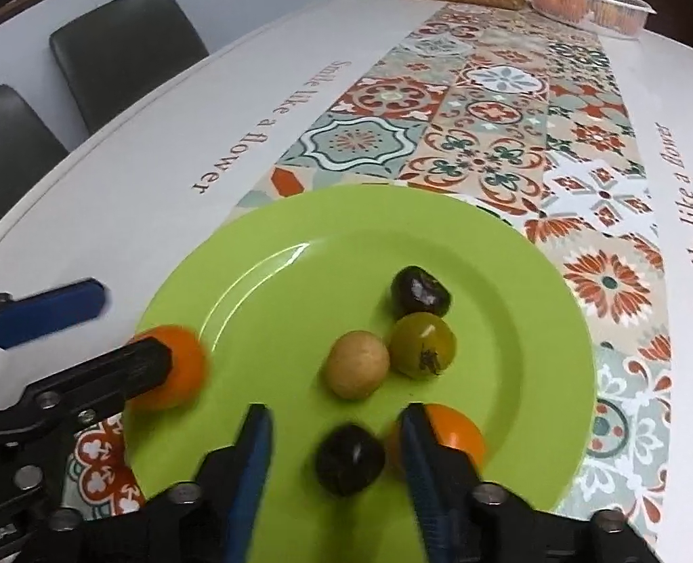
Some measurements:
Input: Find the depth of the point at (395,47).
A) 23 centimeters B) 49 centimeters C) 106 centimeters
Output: B
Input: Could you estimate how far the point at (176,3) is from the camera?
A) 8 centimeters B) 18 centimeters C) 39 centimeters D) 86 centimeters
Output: D
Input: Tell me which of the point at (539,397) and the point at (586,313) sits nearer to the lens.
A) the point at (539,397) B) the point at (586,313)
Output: A
